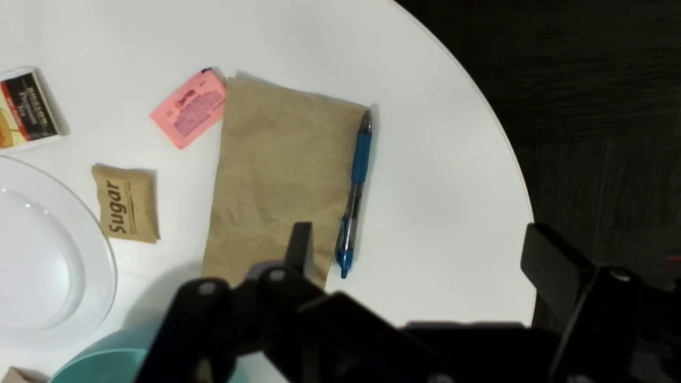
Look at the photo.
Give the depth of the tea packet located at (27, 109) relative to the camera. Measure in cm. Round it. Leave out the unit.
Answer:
29
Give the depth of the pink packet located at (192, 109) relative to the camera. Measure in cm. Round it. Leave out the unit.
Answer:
29
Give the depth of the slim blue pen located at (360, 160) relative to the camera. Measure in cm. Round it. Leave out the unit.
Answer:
29
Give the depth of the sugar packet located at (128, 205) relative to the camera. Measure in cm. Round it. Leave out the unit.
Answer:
31
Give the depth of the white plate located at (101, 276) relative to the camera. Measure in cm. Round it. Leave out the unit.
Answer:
33
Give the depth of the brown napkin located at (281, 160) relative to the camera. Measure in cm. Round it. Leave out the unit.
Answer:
29
